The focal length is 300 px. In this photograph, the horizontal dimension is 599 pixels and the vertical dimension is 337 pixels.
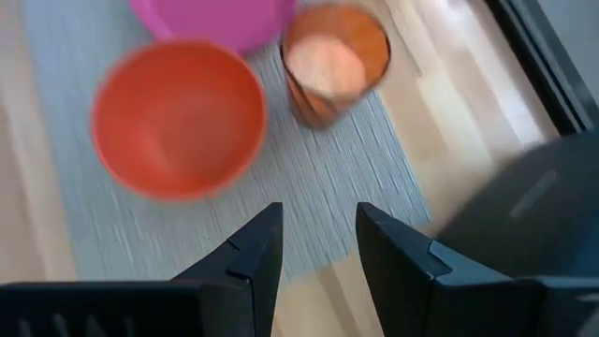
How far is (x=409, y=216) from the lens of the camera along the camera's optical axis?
0.327 meters

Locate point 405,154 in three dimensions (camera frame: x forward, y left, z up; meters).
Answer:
(0.343, -0.121, 0.017)

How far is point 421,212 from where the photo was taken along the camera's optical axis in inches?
12.96

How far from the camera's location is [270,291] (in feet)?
0.258

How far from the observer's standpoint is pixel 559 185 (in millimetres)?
229

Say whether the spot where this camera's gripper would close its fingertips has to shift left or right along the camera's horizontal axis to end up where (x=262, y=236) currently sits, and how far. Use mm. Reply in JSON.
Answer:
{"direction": "left", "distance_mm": 20}

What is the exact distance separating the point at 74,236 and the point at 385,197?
32.2cm

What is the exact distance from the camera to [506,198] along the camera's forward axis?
10.77 inches

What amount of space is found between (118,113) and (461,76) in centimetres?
38.3

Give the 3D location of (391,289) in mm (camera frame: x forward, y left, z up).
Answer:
(78, -24, -31)

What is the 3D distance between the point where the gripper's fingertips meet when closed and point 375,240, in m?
0.025

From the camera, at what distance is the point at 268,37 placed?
1.140ft

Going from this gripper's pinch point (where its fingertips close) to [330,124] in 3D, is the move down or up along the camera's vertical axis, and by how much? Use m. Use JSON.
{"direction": "up", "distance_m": 0.067}

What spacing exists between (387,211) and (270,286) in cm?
27.0

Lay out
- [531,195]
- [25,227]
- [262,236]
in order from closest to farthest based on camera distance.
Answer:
[262,236]
[531,195]
[25,227]

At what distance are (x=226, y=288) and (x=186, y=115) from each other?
313 millimetres

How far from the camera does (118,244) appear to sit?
0.302m

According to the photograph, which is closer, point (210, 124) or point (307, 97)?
point (307, 97)

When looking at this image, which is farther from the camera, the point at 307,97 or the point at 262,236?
the point at 307,97

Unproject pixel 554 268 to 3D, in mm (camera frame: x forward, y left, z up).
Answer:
(173, -147, -57)

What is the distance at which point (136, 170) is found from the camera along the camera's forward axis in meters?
0.273

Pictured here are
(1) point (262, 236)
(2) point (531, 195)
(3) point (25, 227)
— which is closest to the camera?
(1) point (262, 236)

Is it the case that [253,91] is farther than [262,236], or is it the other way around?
[253,91]

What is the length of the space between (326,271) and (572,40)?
66.17 inches

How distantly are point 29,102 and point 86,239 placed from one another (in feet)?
0.543

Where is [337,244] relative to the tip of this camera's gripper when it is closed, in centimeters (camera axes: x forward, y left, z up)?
(20.7, -2.9, -5.9)

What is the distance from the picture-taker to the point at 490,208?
28.2 cm
